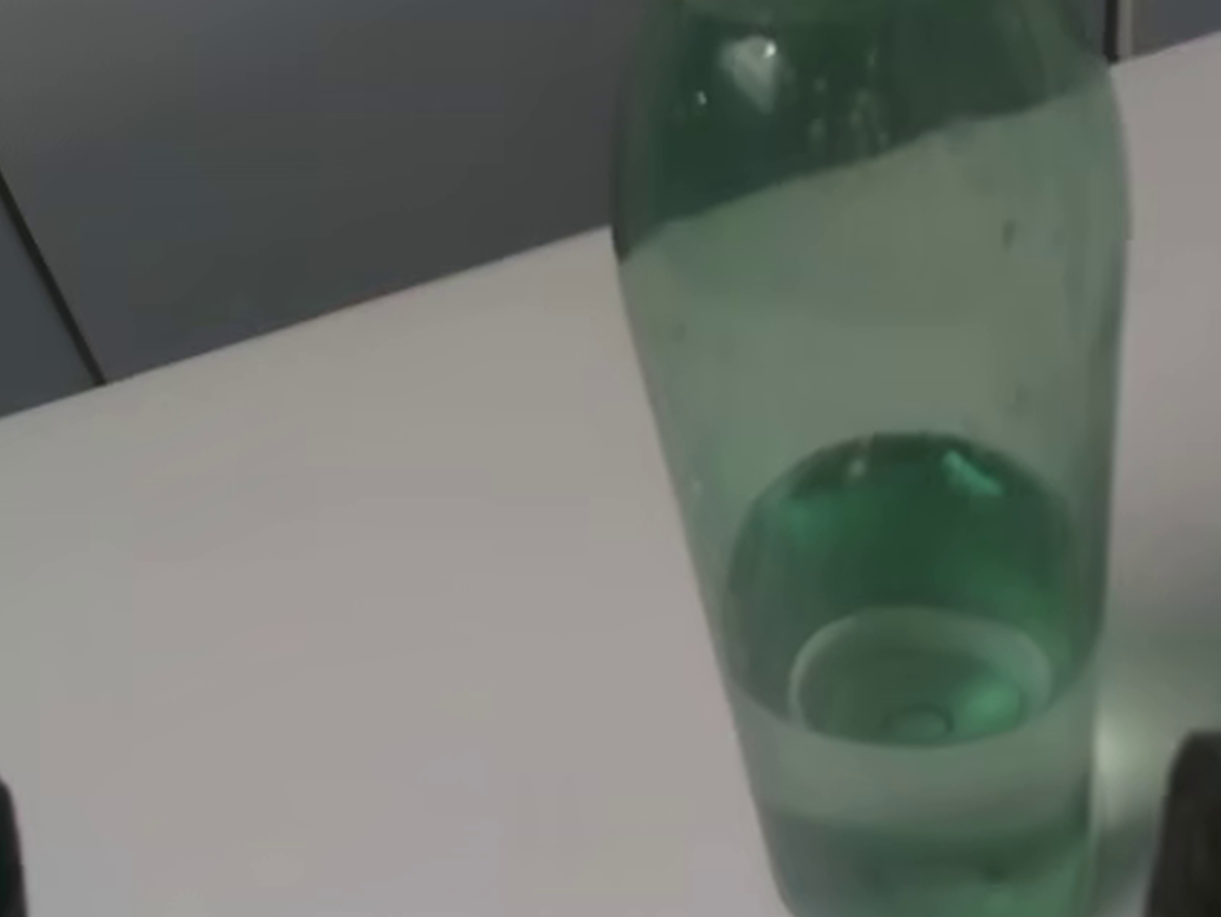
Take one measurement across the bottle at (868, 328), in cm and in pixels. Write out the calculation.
Physical size ~ 5.8 cm
Edges: (632, 328), (1118, 328)
Size in the image = 1118 - 632 = 486 px
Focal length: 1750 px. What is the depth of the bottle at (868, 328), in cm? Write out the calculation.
Depth = focal length * physical size / size in the image = 1750 * 5.8 / 486 = 20.9 cm
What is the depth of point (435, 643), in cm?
36.9
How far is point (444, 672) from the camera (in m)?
0.362
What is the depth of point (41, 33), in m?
0.543
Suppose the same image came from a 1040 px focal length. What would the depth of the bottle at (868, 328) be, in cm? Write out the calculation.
Depth = focal length * physical size / size in the image = 1040 * 5.8 / 486 = 12.4 cm
